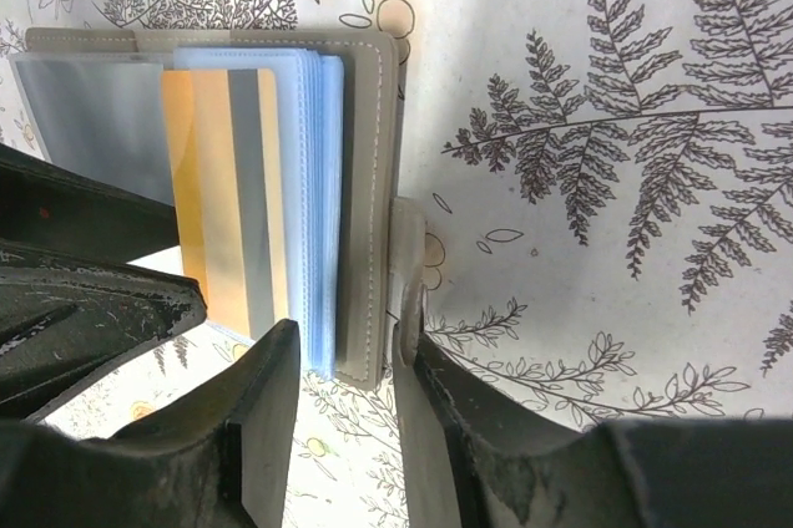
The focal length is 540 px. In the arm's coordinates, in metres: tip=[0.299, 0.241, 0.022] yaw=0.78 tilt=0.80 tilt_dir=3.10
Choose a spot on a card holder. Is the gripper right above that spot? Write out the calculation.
Card holder: pixel (367, 49)
Spot straight below the gripper: (374, 312)
Offset right in the image ~ -0.003 m
Offset up in the image ~ 0.073 m
Image right, in the arm's axes = (cos(yaw), sin(yaw)) = (cos(0.78), sin(0.78)) = (0.711, 0.703)
Image up, in the arm's axes = (-sin(yaw), cos(yaw)) = (-0.703, 0.711)
Move = offset right * image right + offset up * image up = -0.003 * (0.711, 0.703) + 0.073 * (-0.703, 0.711) = (-0.053, 0.050) m
New position = tip + move = (0.299, 0.241) + (-0.053, 0.050) = (0.246, 0.291) m
Distance to move = sqrt((-0.053)**2 + 0.050**2) = 0.073 m
Lined up (within 0.02 m)? 0.073 >= 0.02, so no
